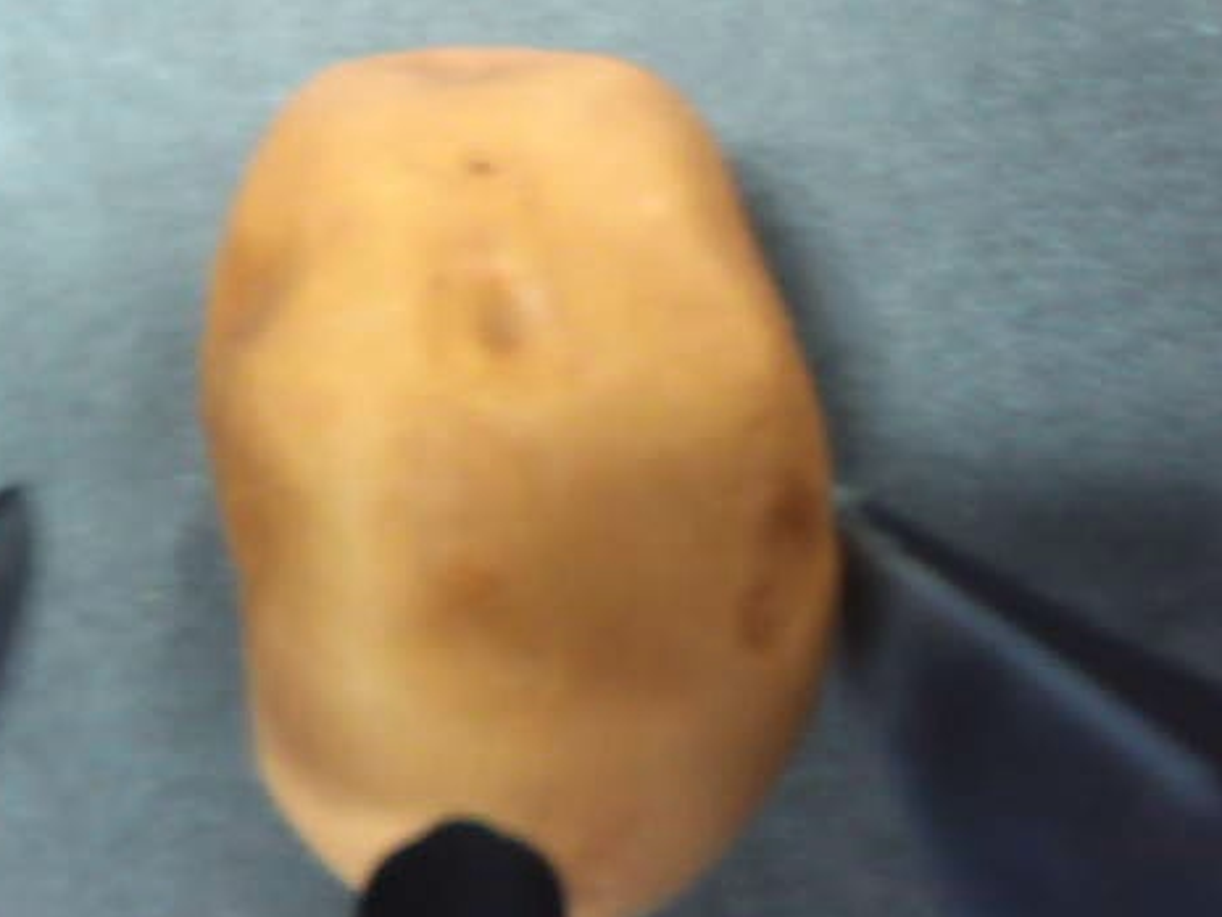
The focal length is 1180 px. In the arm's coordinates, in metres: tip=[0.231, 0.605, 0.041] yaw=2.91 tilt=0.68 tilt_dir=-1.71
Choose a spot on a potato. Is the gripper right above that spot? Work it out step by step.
Potato: at (514, 475)
Spot straight below the gripper: (446, 515)
Error right in the image ~ 0.008 m
Error up in the image ~ -0.001 m
Image right, in the arm's axes = (cos(yaw), sin(yaw)) = (cos(2.91), sin(2.91)) = (-0.973, 0.230)
Image up, in the arm's axes = (-sin(yaw), cos(yaw)) = (-0.230, -0.973)
Move = error right * image right + error up * image up = 0.008 * (-0.973, 0.230) + (-0.001) * (-0.230, -0.973) = (-0.008, 0.003) m
Goal = tip + move = (0.231, 0.605) + (-0.008, 0.003) = (0.223, 0.608) m
Length of the move = sqrt((-0.008)**2 + 0.003**2) = 0.009 m
Lined up (within 0.02 m)? 0.009 < 0.02, so yes
